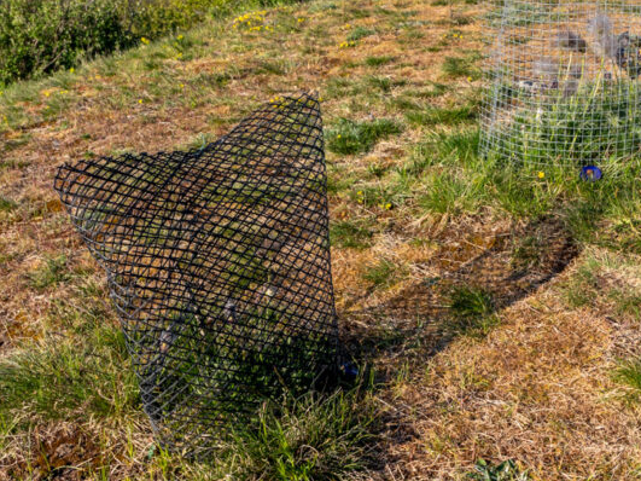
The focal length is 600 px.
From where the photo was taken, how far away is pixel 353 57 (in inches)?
281

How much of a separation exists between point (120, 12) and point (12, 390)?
345 inches

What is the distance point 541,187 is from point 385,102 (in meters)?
2.32

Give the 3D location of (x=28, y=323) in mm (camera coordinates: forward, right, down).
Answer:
(3119, -1430, 405)

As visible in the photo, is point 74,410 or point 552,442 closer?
point 552,442

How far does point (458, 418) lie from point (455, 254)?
118 cm

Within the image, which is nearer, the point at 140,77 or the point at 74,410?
the point at 74,410

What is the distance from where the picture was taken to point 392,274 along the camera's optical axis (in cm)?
308

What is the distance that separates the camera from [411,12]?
29.7 ft

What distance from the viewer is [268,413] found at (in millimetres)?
2153

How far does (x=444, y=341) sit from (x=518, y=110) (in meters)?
1.97

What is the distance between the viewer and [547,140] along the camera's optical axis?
12.0 feet

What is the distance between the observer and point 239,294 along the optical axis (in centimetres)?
274

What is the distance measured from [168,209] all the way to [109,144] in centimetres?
389

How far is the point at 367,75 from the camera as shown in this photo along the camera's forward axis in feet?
20.7

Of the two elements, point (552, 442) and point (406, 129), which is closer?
point (552, 442)

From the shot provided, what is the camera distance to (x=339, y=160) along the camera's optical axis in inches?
179

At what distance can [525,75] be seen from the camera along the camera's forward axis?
420cm

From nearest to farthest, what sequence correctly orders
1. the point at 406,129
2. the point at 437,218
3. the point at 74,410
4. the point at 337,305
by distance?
the point at 74,410 → the point at 337,305 → the point at 437,218 → the point at 406,129

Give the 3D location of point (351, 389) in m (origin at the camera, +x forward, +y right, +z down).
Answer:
(2.37, 0.13, 0.59)

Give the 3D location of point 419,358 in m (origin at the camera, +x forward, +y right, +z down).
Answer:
(2.51, 0.43, 0.50)

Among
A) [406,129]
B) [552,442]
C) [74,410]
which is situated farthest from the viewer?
[406,129]

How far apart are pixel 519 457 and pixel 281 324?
0.97 metres
